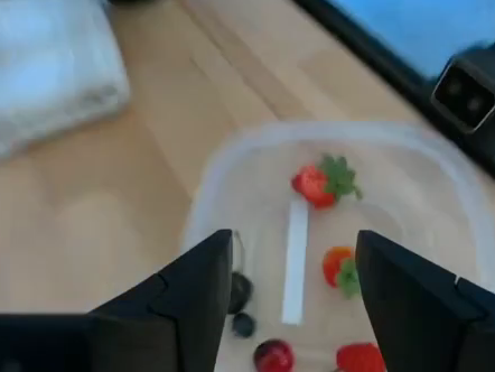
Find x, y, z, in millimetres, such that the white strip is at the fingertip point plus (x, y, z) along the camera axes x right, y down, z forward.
[9, 29, 128]
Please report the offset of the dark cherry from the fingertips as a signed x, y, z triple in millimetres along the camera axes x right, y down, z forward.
[-5, 77, 90]
